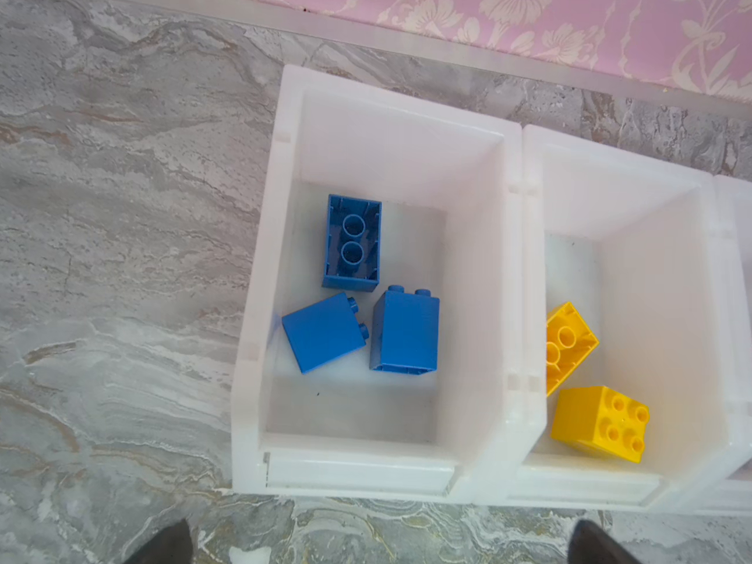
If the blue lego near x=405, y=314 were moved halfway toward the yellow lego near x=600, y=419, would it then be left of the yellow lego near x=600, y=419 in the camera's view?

yes

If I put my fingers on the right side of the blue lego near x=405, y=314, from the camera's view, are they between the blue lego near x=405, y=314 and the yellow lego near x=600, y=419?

yes

